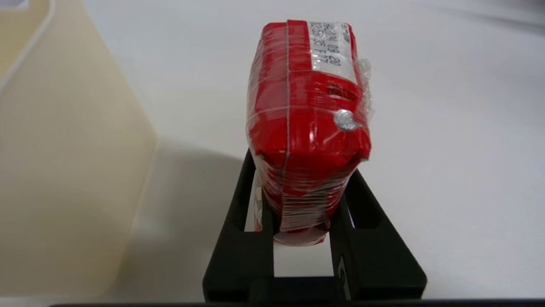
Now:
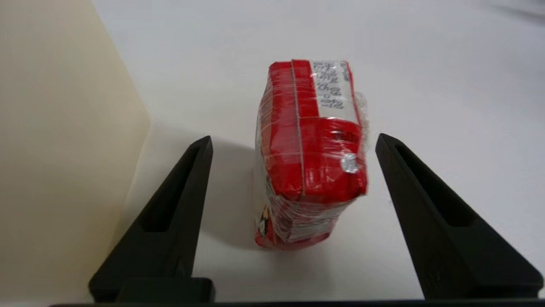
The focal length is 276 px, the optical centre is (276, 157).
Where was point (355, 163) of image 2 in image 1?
moved
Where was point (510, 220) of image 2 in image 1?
[490, 217]
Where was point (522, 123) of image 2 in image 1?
[501, 125]
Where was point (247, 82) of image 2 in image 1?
[243, 101]
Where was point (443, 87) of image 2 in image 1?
[425, 95]
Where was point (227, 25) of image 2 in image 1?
[224, 49]
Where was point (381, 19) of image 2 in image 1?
[366, 35]
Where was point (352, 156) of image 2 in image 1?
moved
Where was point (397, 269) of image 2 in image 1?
hidden
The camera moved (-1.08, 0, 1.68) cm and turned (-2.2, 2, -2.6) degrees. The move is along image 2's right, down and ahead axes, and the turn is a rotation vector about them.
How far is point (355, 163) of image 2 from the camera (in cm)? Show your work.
In image 1: it moved, so can't triangulate
Estimated depth ≈ 7.9 cm
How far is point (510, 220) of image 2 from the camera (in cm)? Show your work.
In image 1: (490, 217)
Lens distortion: small
With the camera's turn undone = (490, 217) rotated by (2.2, -2, 2.6) degrees = (471, 214)
Disparity in x = 471 - 510 = -39 px
Pixels from centre = 471 - 276 = 195 px
Depth = (focal length · move right - pixels from centre · move ahead) / disparity = (276 · (-1.08) - 195 · 1.68) / (-39) = (-298.08 - 327.6) / (-39) = -625.68 / (-39) = 16.0 cm
